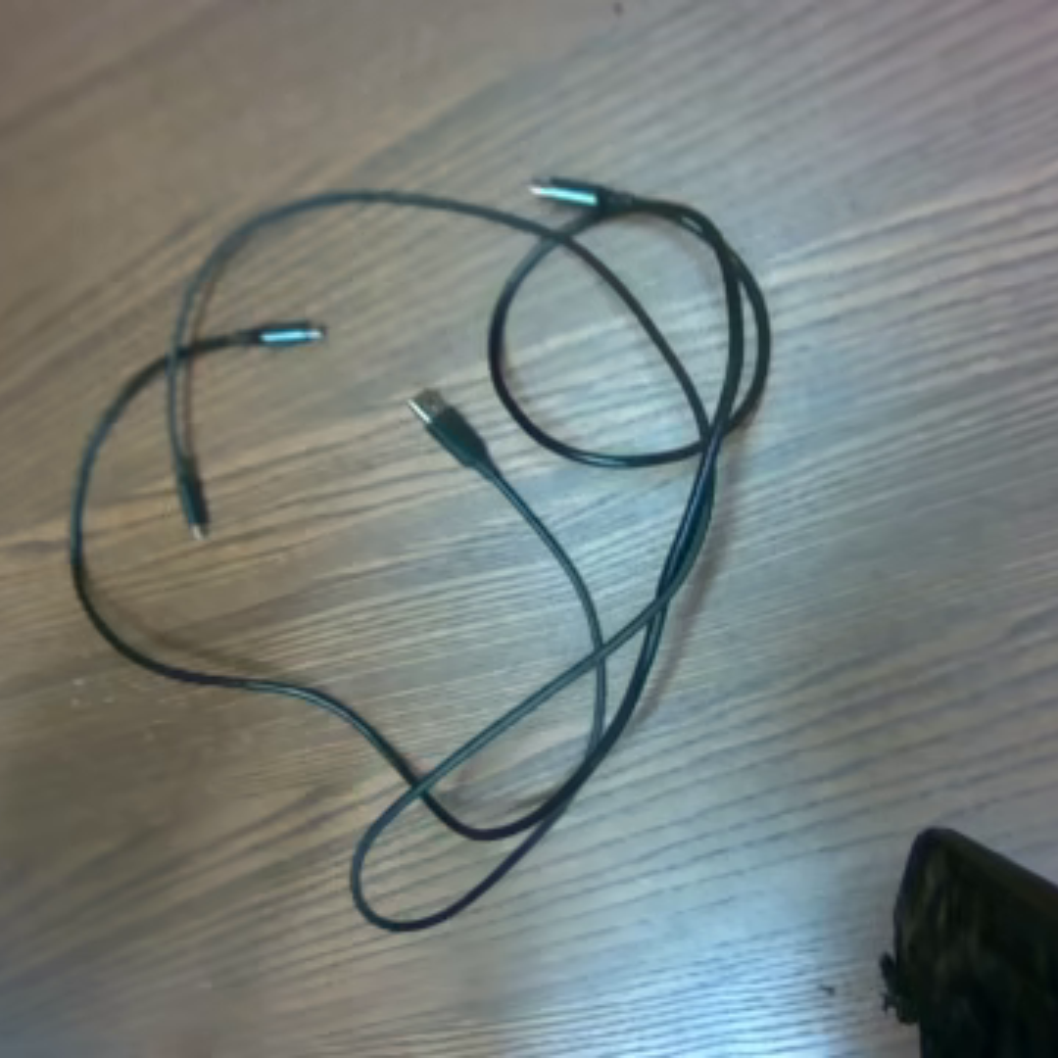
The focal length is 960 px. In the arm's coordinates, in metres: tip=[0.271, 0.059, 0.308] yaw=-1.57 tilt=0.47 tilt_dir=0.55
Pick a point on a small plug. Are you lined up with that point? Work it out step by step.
Small plug: pixel (436, 412)
Where the gripper would land: (636, 583)
Gap right in the picture ~ -0.088 m
Gap up in the picture ~ 0.074 m
Picture right, in the arm's axes = (cos(yaw), sin(yaw)) = (cos(-1.57), sin(-1.57)) = (0.001, -1.000)
Picture up, in the arm's axes = (-sin(yaw), cos(yaw)) = (1.000, 0.001)
Move = gap right * picture right + gap up * picture up = -0.088 * (0.001, -1.000) + 0.074 * (1.000, 0.001) = (0.074, 0.088) m
New position = tip + move = (0.271, 0.059) + (0.074, 0.088) = (0.345, 0.147) m
Length of the move = sqrt(0.074**2 + 0.088**2) = 0.115 m
Lined up (within 0.02 m)? 0.115 >= 0.02, so no
